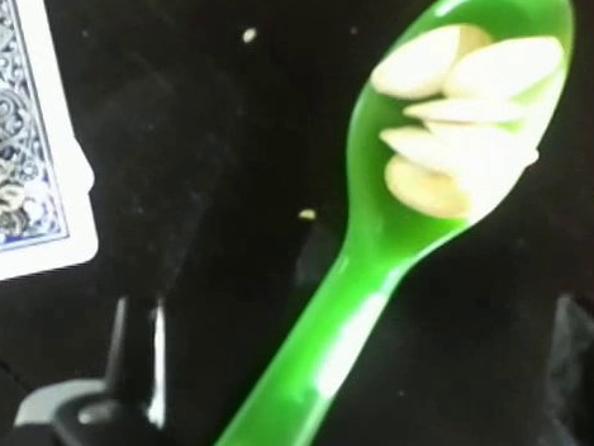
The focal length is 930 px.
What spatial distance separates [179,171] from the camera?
0.175m

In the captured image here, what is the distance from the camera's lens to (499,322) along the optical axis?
0.623 feet

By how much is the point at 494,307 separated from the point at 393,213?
0.036m

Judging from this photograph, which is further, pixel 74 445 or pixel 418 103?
pixel 418 103

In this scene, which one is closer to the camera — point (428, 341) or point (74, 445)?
point (74, 445)

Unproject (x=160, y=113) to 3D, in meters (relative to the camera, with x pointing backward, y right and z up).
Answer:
(-0.173, -0.026, 0.021)

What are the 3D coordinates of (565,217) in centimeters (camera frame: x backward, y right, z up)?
(-18.8, 5.2, 0.1)

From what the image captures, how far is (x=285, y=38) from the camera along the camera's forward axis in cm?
17.4

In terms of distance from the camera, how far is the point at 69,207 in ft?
0.566

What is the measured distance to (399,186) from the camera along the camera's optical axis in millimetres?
165

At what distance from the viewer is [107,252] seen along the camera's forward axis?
0.579 ft

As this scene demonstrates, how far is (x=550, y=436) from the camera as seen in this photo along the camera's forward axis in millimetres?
196

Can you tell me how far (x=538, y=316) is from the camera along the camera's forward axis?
19.1 centimetres

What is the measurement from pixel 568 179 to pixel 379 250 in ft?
0.138

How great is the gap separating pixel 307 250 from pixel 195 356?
3.0 cm

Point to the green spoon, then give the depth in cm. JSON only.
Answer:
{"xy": [372, 261], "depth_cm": 17.3}

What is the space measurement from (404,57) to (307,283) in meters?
0.048

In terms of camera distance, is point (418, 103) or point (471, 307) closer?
point (418, 103)
